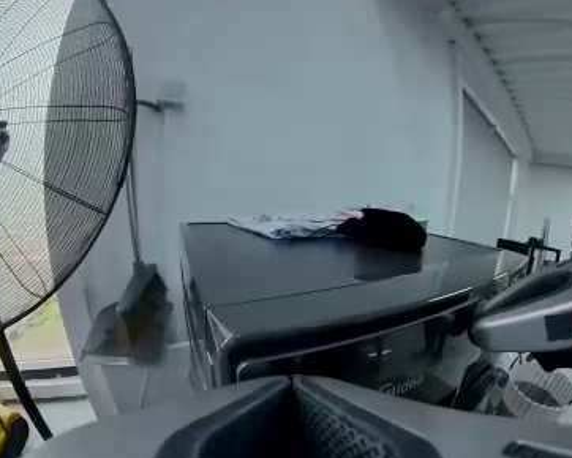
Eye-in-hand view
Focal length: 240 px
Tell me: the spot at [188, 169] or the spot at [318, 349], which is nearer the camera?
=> spot at [318, 349]
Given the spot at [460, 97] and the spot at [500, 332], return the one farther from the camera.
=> spot at [460, 97]
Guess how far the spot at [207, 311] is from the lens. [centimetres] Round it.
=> 13
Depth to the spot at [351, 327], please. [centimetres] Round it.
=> 12
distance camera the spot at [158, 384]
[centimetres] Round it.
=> 55
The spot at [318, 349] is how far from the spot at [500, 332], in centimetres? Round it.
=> 13
